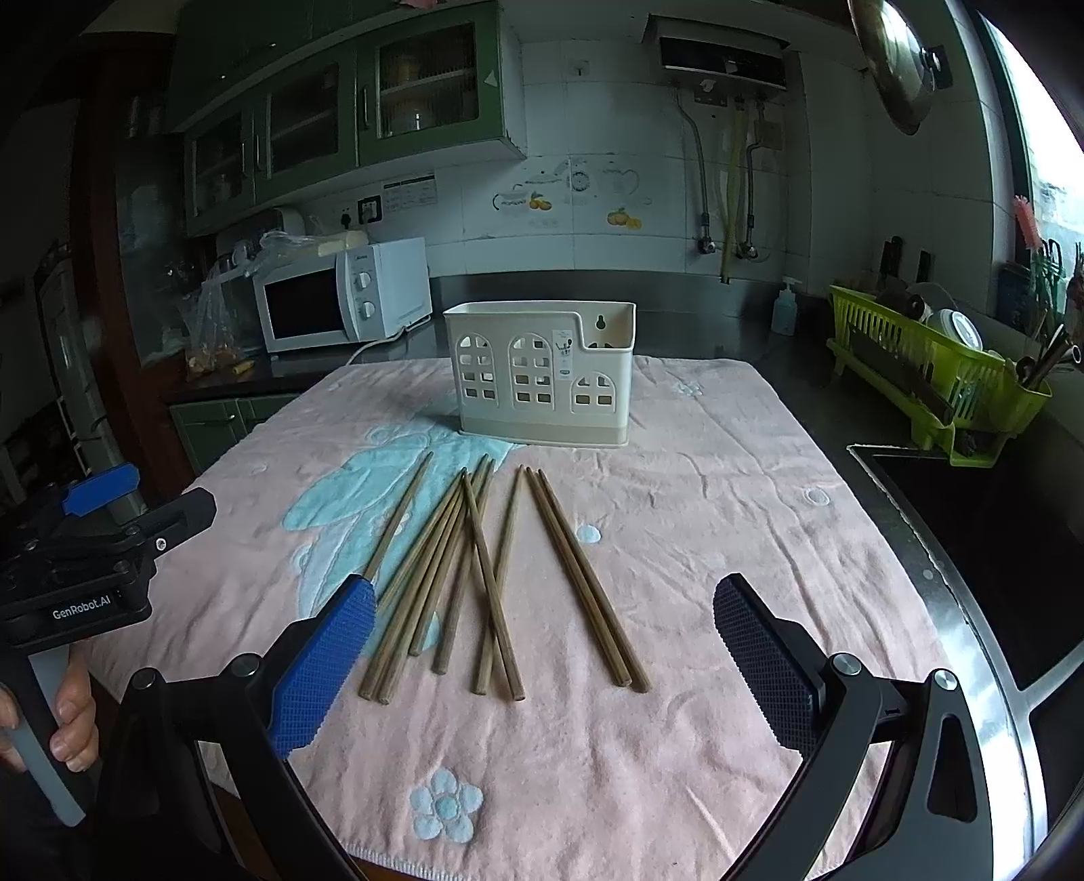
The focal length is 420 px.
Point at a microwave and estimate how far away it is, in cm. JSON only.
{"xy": [356, 295], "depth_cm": 88.1}
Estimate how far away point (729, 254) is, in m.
1.026
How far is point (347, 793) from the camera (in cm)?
14.9
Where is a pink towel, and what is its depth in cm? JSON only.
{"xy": [589, 778], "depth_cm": 16.4}
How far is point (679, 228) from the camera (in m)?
1.027
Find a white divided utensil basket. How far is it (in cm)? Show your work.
Location: (543, 371)
Edge pixels: (453, 368), (630, 375)
Size in the image = √((630 - 453)² + (375 - 368)²) = 177 px
Actual size ≈ 18.7 cm
Depth = focal length · actual size / size in the image = 420 · 18.7 / 177 = 44.4 cm
